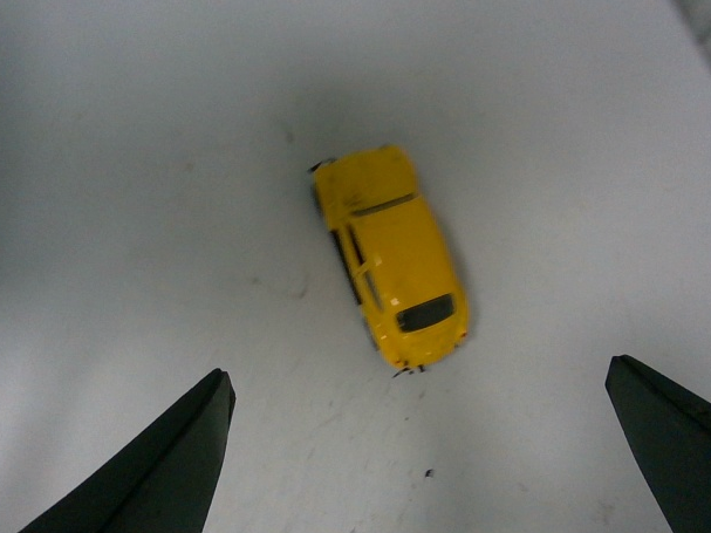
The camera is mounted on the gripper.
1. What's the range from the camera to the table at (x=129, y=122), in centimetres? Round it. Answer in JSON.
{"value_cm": 24}
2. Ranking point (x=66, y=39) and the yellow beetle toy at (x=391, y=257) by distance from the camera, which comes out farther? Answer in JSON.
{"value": "point (x=66, y=39)"}
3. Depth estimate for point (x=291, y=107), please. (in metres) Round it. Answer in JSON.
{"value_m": 0.25}
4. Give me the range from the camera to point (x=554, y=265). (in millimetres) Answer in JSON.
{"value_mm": 241}
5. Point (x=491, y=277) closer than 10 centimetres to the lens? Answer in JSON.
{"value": false}
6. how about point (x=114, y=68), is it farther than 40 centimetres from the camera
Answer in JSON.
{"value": false}
